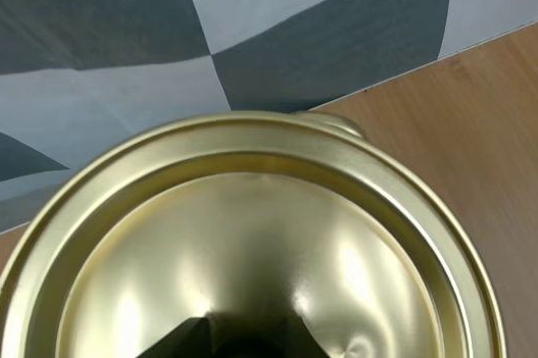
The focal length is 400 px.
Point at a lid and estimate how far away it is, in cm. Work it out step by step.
Pixel: (244, 219)
Opposite edges: (14, 254), (496, 304)
Apparent size = √((496 - 14)² + (304 - 254)²) = 485 px
Physical size ≈ 16.6 cm
Distance from the camera = focal length × physical size / apparent size = 400 × 16.6 / 485 = 13.7 cm
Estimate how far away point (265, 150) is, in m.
0.142
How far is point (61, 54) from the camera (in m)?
0.198
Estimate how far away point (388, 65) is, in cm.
28.1
